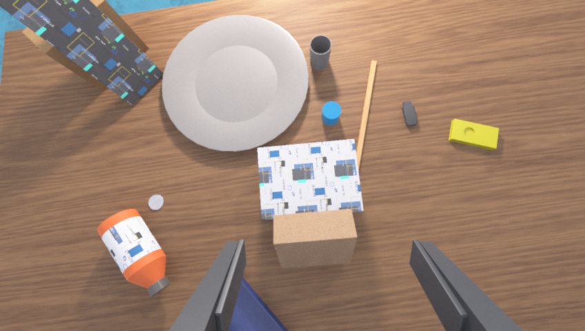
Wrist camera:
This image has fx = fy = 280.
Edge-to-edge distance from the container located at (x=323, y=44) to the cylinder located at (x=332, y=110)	0.08 metres
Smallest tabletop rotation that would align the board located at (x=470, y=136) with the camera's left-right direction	14 deg
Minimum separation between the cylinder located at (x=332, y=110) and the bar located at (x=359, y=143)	0.04 metres
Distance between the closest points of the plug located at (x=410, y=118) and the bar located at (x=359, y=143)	0.06 metres
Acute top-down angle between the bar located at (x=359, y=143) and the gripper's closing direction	78 deg
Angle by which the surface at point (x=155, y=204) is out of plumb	90 deg
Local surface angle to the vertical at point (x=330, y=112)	90 deg
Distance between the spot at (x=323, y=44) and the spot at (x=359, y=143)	0.18 metres
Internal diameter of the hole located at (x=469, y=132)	0.02 metres
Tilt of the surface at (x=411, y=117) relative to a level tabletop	0 deg
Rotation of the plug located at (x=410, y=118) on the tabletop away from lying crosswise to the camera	82 deg
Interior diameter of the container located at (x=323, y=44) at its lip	0.03 metres
